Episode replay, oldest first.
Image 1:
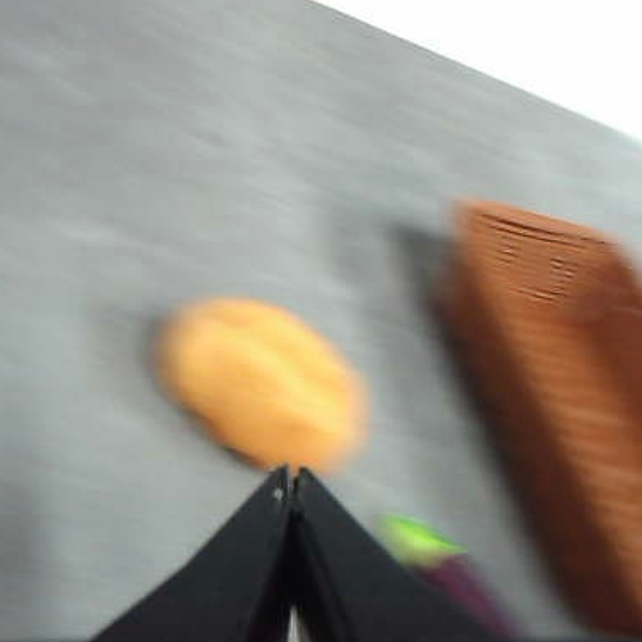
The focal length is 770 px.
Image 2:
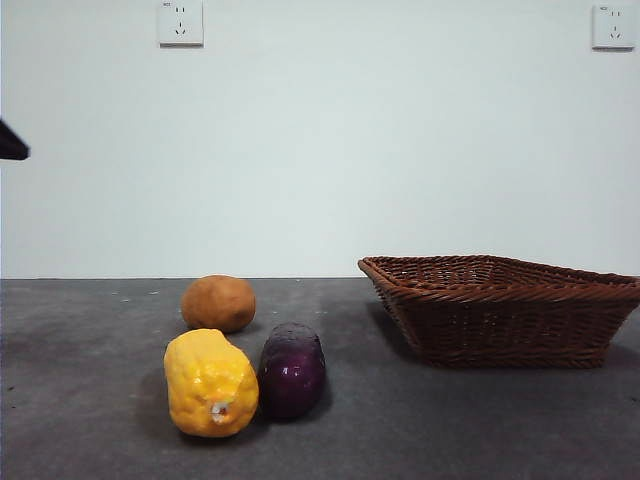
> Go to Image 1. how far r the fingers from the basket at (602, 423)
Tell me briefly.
The distance separating the basket at (602, 423) from the fingertips is 0.434 meters.
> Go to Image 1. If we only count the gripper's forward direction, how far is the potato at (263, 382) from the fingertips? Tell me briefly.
The approach depth from the fingertips to the potato at (263, 382) is about 0.176 meters.
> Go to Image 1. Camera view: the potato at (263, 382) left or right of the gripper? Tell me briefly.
With the gripper as reference, the potato at (263, 382) sits to the left.
